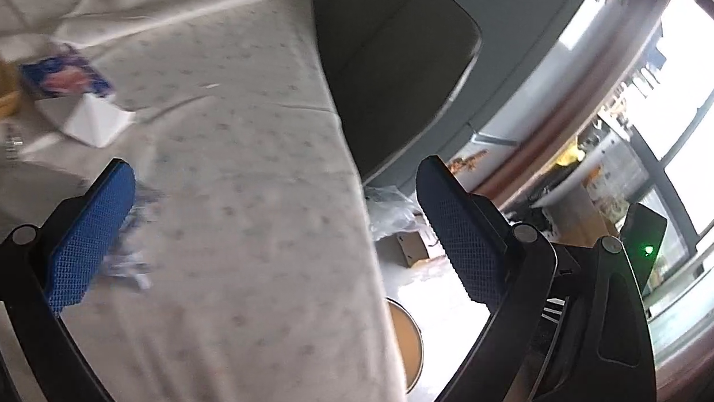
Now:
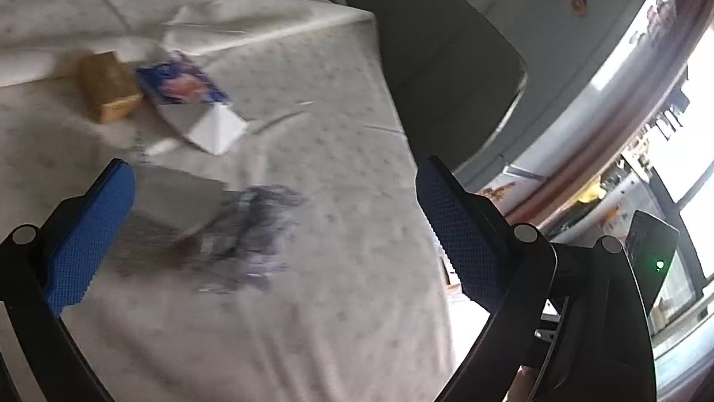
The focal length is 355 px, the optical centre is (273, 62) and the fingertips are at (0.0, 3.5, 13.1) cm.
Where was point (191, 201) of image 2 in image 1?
[42, 196]
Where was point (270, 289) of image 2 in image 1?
[148, 291]
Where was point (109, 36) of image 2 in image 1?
[2, 36]
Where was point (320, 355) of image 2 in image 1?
[209, 363]
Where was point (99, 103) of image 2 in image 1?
out of view
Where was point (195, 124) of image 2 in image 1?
[70, 117]
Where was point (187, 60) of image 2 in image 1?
[74, 51]
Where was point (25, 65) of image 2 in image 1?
out of view
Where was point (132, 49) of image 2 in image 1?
[21, 46]
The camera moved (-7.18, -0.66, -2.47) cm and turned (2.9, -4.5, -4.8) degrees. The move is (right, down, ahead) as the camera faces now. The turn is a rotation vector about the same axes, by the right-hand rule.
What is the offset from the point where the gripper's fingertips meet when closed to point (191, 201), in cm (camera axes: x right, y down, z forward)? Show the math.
Match in image 1: (42, 196)
Lens distortion: too large to triangulate
Depth: about 18.4 cm
Right of the camera: about -4.6 cm
Down from the camera: about 7.8 cm
From the fingertips = (right, down, depth) - fingertips = (-4.6, 7.8, 18.4) - (0.0, 3.5, 13.1) = (-4.6, 4.3, 5.3) cm
Is that point where the fingertips would close? no
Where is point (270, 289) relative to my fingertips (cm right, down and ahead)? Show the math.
Match in image 1: (148, 291)
Lens distortion: too large to triangulate
Depth: about 19.8 cm
Right of the camera: about -0.2 cm
Down from the camera: about 14.9 cm
From the fingertips = (right, down, depth) - fingertips = (-0.2, 14.9, 19.8) - (0.0, 3.5, 13.1) = (-0.2, 11.4, 6.7) cm
Is that point where the fingertips would close? no
